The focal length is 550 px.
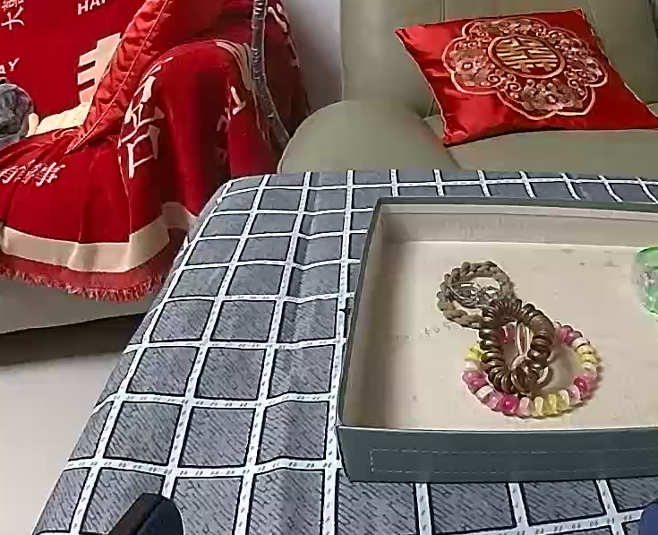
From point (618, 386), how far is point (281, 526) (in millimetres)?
176

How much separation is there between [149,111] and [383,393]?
73.4 cm

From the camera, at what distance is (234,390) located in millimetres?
284

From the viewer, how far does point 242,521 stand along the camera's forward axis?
214mm

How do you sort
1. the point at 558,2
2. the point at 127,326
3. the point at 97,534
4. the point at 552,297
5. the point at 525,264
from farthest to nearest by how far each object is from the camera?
1. the point at 127,326
2. the point at 558,2
3. the point at 525,264
4. the point at 552,297
5. the point at 97,534

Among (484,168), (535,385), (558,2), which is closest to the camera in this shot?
(535,385)

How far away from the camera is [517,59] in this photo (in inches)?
36.40

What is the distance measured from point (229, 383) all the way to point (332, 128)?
1.945 feet

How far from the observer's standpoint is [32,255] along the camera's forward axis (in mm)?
954

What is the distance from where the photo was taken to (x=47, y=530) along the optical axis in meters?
0.21

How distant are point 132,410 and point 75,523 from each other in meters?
0.07

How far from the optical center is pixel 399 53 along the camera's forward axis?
112.8cm

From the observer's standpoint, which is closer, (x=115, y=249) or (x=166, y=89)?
(x=166, y=89)

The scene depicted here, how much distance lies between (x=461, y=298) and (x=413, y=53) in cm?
88.7

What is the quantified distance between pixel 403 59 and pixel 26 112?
995 mm

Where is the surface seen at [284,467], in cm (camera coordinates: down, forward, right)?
(8.8, 23.5, -2.1)

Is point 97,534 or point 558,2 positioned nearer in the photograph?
point 97,534

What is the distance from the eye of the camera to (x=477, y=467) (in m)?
0.21

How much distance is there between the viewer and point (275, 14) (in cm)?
140.4

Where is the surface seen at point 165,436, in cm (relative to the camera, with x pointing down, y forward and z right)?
(8.1, 25.8, -8.4)

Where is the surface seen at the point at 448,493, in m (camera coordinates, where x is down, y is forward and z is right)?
(0.093, 0.212, 0.048)

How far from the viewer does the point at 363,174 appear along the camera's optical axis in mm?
506
